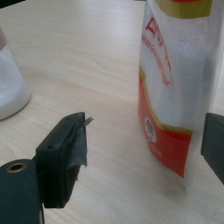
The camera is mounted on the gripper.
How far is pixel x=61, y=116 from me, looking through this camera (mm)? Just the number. 246
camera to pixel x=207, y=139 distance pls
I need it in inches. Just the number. 3.7
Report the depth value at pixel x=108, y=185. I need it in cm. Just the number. 17.4
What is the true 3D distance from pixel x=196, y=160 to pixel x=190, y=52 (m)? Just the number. 0.121
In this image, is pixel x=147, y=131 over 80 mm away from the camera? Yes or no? yes
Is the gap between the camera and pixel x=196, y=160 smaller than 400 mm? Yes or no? yes
